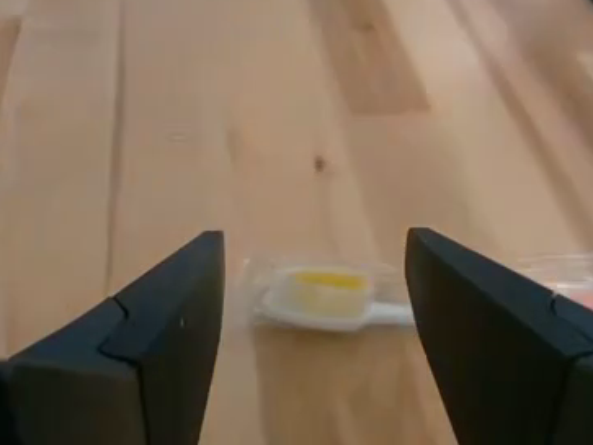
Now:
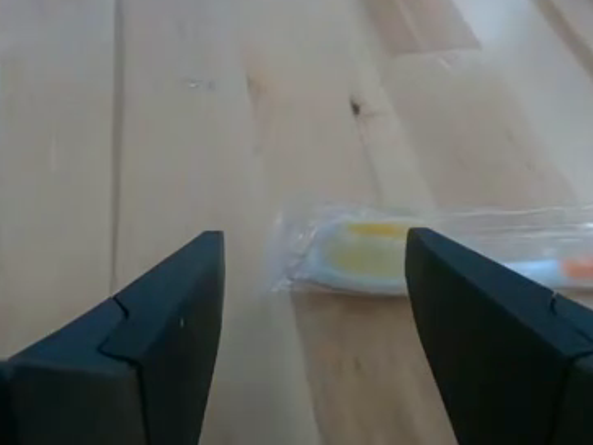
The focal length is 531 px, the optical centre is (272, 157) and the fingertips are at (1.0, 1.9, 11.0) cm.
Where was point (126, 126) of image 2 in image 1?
[121, 173]
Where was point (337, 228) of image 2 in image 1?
[295, 273]
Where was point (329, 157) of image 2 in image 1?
[292, 209]
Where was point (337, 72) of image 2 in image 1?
[304, 130]
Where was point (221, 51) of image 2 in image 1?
[206, 107]
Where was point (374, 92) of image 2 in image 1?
[336, 150]
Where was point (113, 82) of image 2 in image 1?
[112, 132]
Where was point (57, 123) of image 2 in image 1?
[63, 169]
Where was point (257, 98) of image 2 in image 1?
[235, 152]
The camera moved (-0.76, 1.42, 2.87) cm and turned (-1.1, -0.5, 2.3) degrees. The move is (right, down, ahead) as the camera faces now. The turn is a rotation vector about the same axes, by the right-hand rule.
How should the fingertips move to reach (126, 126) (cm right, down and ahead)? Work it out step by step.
Same point in image 1: (121, 173)
Lens distortion: small
Corrected for the turn = (121, 173) rotated by (1.1, 0.5, -2.3) degrees = (127, 169)
Disparity in y = 169 − 126 = 43 px
Pixels from centre = 169 − 157 = 12 px
Depth = (focal length × move down − pixels from centre × move ahead) ÷ disparity = (531 × 1.42 − 12 × 2.87) ÷ 43 = (754.02 − 34.44) ÷ 43 = 719.58 ÷ 43 = 16.7 cm
Right of the camera = (x − centre x) × depth ÷ focal length = (126 − 272) × 16.7 ÷ 531 = -4.6 cm
Down from the camera = (y − centre y) × depth ÷ focal length = (126 − 157) × 16.7 ÷ 531 = -1.0 cm
From the fingertips = (right, down, depth) − fingertips = (-4.6, -1.0, 16.7) − (1.0, 1.9, 11.0) = (-5.6, -2.9, 5.7) cm
Is that point where the fingertips would close? no
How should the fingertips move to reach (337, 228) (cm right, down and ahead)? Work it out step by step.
Same point in image 1: (295, 273)
Lens distortion: small
Corrected for the turn = (295, 273) rotated by (1.1, 0.5, -2.3) degrees = (304, 261)
Disparity in x = 304 − 337 = -33 px
Pixels from centre = 304 − 272 = 32 px
Depth = (focal length × move right − pixels from centre × move ahead) ÷ disparity = (531 × (-0.76) − 32 × 2.87) ÷ (-33) = (-403.56 − 91.84) ÷ (-33) = -495.4 ÷ (-33) = 15.0 cm
Right of the camera = (x − centre x) × depth ÷ focal length = (337 − 272) × 15.0 ÷ 531 = 1.8 cm
Down from the camera = (y − centre y) × depth ÷ focal length = (228 − 157) × 15.0 ÷ 531 = 2.0 cm
From the fingertips = (right, down, depth) − fingertips = (1.8, 2.0, 15.0) − (1.0, 1.9, 11.0) = (0.8, 0.1, 4.0) cm
Is that point where the fingertips would close? no
